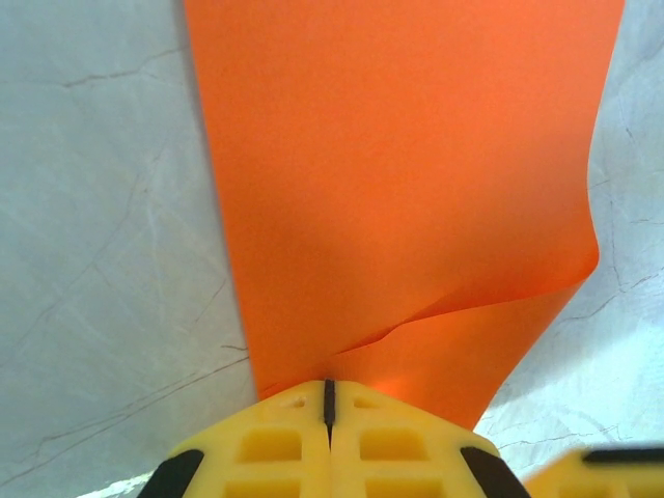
* **the spot at column 557, row 469 depth from viewpoint:** 3.7 inches.
* **the spot at column 625, row 300 distance to camera:** 5.9 inches.
* **depth order the spot at column 553, row 386 vs the spot at column 151, row 295 - farther:** The spot at column 553, row 386.
* **the spot at column 597, row 453 vs the spot at column 56, row 440 nearer:** The spot at column 56, row 440.
* **depth to the spot at column 198, row 348:** 2.9 inches.
